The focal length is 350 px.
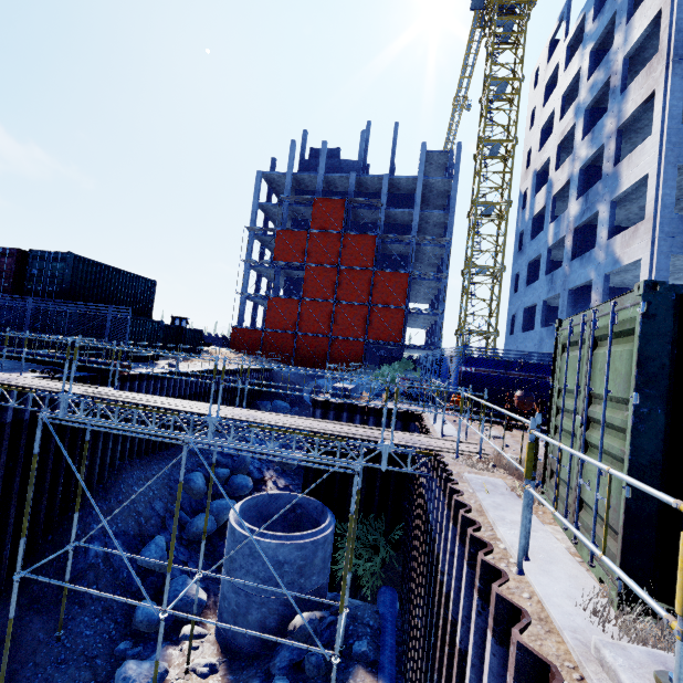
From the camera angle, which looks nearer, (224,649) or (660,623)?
(660,623)

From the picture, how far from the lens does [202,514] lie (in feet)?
50.4

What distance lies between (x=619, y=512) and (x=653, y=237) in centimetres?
1812

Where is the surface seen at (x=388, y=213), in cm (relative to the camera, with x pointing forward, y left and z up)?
(4293, -567, 1553)

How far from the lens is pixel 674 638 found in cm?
242

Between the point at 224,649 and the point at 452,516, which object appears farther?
the point at 224,649

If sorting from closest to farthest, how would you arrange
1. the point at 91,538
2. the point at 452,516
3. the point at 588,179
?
the point at 452,516
the point at 91,538
the point at 588,179

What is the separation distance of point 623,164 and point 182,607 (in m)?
27.4

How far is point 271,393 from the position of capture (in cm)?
3030

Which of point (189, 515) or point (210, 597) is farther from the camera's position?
point (189, 515)

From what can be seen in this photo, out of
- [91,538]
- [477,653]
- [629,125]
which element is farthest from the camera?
[629,125]

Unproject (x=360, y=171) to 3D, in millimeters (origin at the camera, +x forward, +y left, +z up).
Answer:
(46726, -2525, 22473)

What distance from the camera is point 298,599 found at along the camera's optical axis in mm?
10057

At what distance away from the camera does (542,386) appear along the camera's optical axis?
1322 centimetres

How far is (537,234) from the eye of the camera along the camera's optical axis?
3151 centimetres

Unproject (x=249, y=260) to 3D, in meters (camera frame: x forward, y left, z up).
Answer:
(42.06, 11.04, 9.75)

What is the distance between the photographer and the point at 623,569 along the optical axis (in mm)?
2770

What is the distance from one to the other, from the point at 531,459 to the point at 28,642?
14.5m

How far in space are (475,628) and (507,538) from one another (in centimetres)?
91

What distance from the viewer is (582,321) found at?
164 inches

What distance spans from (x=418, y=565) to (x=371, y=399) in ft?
25.9

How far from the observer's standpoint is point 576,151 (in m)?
24.0

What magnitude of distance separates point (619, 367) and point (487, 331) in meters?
25.2
